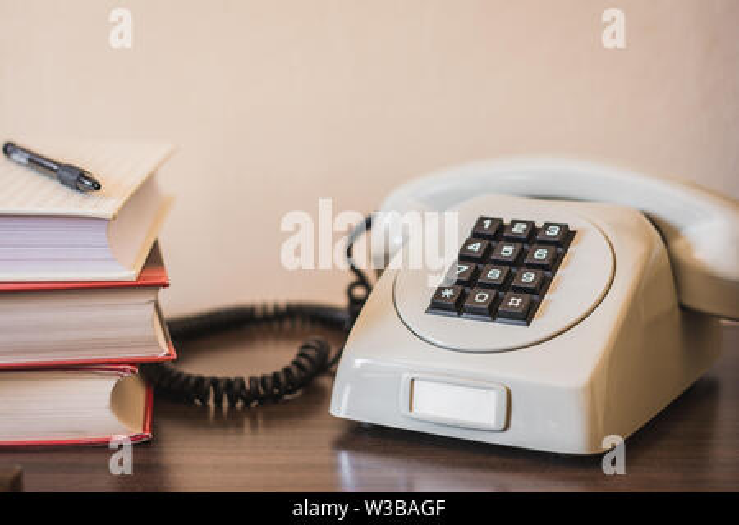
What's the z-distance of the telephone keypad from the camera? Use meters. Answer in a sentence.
Its depth is about 0.768m.
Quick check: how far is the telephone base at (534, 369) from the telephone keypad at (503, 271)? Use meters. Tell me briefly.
Best guess: 0.075m.
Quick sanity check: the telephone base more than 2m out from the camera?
No.
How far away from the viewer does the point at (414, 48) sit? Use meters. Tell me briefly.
0.978m.
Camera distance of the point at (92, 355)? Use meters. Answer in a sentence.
The camera is 0.745m from the point at (92, 355).
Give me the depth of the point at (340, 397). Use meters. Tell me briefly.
Somewhere near 0.758m.
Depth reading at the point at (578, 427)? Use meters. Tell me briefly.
0.703m from the camera.
